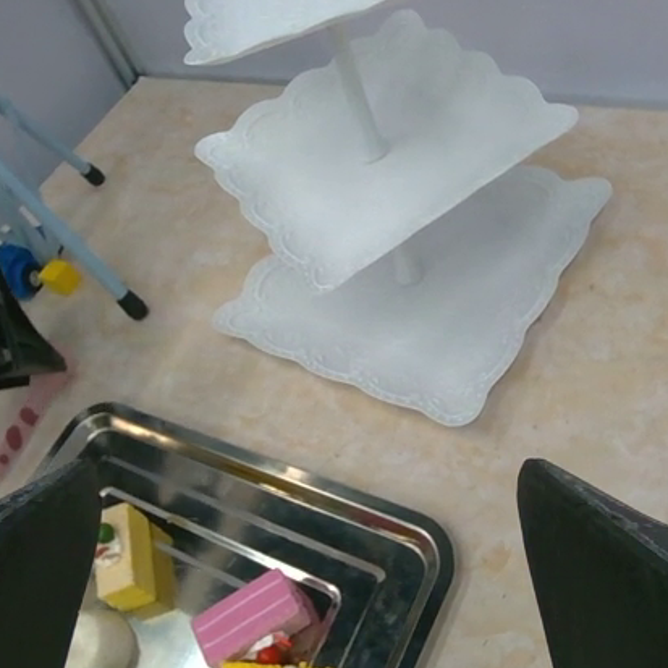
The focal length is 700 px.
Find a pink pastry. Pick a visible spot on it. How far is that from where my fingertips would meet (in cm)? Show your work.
Where the fingertips would meet: pixel (308, 476), depth ≈ 14.9 cm
Pink pastry: pixel (267, 610), depth ≈ 42.2 cm
Forward = object depth − fingertip depth = 42.2 − 14.9 = 27.3 cm
Right of the fingertips ≈ -3.2 cm
Down from the fingertips ≈ 11.9 cm
Total distance = √(forward² + right² + down²) = √(27.3² + (-3.2)² + 11.9²) = 30.0 cm
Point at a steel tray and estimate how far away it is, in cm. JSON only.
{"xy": [253, 516], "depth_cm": 49.3}
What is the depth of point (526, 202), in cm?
56.8
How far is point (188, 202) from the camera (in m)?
0.73
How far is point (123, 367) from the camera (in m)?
0.62
